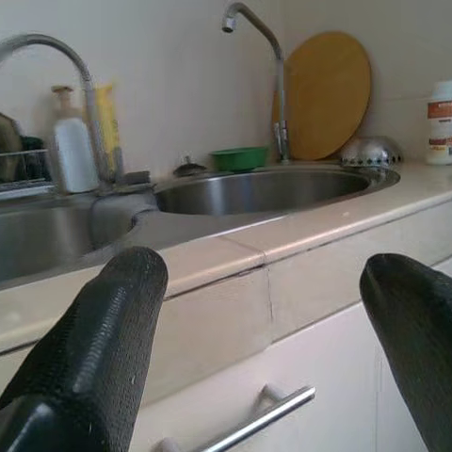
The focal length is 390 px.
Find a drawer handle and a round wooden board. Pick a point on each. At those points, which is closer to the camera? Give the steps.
Drawer handle: pixel (257, 420), depth ≈ 31.8 cm
Round wooden board: pixel (325, 95), depth ≈ 88.3 cm
Compare the depths: 31.8 < 88.3
Answer: drawer handle
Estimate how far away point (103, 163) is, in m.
0.682
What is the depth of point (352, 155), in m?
0.770
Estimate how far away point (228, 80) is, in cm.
93.1
